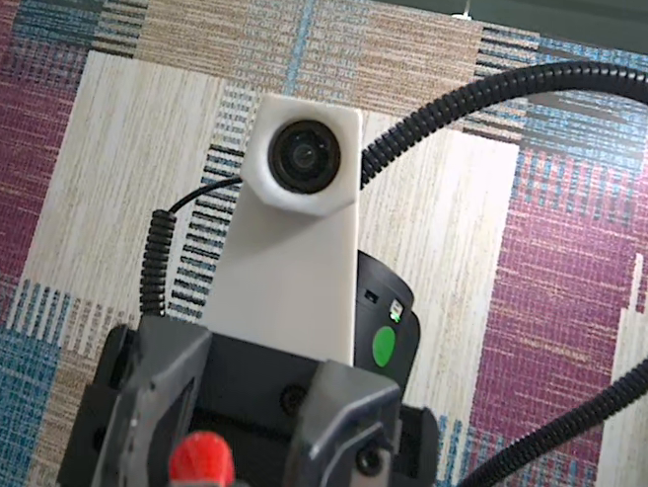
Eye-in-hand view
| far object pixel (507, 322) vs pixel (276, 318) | Pixel (507, 322). |
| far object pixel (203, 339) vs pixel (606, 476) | Pixel (606, 476). |
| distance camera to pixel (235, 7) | 82.8 centimeters. |
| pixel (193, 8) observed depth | 83.1 centimeters. |
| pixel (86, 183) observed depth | 81.8 centimeters. |
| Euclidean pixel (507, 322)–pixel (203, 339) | 66.2 centimeters. |
